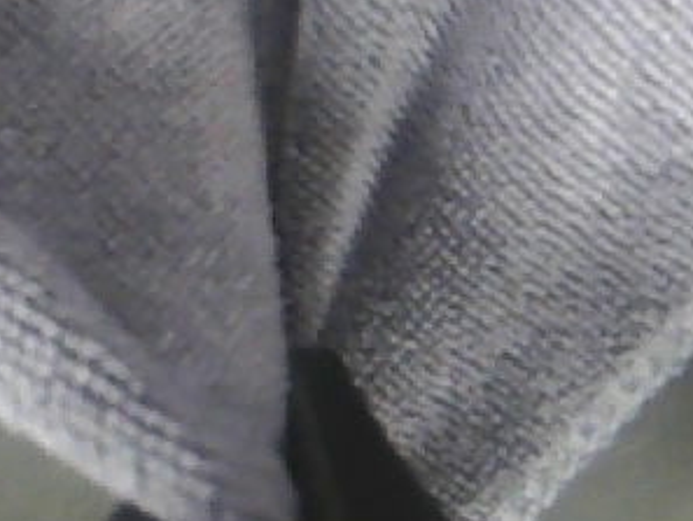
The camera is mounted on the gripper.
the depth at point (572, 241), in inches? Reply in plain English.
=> Depth: 5.6 inches.
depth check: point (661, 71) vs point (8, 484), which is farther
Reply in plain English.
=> Farther: point (8, 484)
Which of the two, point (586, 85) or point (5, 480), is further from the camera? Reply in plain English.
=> Point (5, 480) is the more distant one.
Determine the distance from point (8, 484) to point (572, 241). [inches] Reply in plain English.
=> Somewhere around 5.9 inches.
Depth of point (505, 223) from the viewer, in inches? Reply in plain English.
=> Roughly 5.6 inches from the viewpoint.
